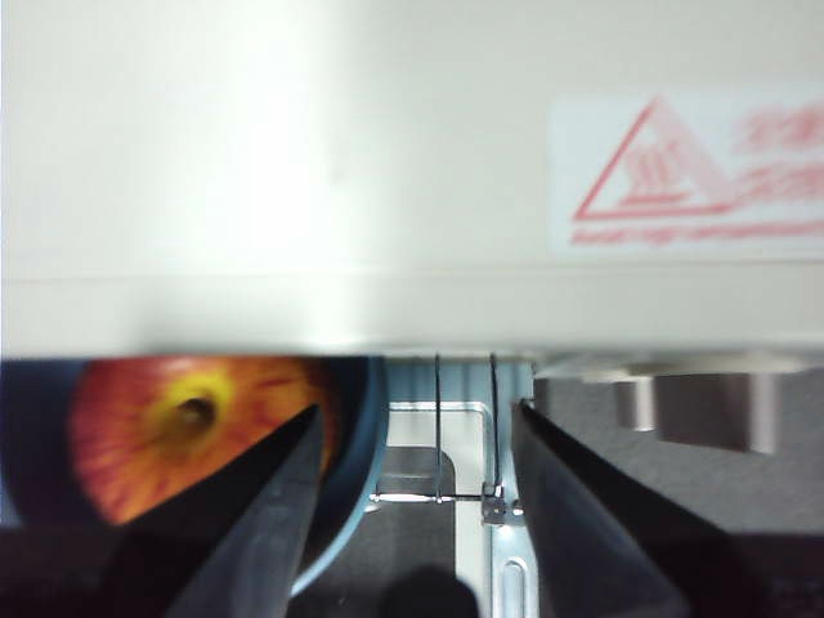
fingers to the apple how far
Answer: approximately 2.7 inches
